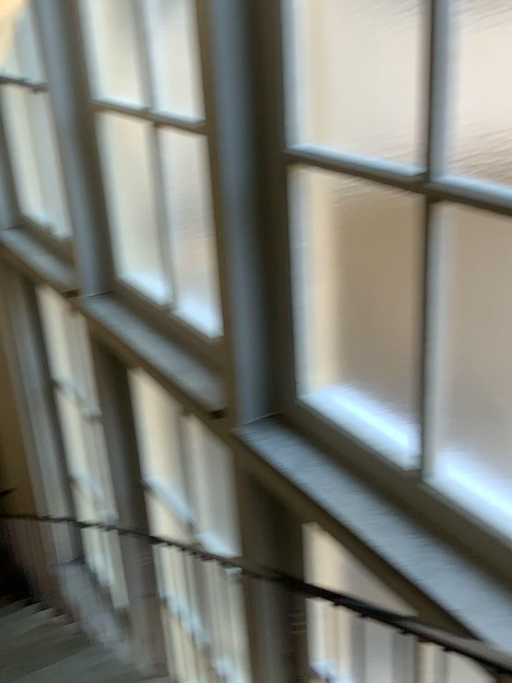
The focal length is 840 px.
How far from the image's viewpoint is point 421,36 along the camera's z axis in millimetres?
1920

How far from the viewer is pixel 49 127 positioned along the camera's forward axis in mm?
3980

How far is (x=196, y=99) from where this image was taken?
2818 mm

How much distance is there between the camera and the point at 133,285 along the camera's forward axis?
412 cm

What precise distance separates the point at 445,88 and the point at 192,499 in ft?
8.33

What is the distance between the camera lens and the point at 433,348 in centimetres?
221

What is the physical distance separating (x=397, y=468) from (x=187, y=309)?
5.46ft

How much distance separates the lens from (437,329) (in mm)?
2188

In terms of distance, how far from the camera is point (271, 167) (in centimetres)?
262

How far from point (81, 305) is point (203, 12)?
1903 mm

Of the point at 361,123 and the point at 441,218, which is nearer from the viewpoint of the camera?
the point at 441,218

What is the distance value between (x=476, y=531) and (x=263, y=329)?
0.99 metres

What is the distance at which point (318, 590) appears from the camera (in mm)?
3119

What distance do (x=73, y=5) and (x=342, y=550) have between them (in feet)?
8.77

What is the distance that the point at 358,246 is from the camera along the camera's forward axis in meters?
2.32

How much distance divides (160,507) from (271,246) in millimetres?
2260

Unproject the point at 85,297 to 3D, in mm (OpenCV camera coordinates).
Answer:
(-842, -216, 4098)

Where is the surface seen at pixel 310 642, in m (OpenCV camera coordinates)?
(0.22, 1.21, 3.38)

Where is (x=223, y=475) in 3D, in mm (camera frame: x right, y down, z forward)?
(-123, 512, 3197)
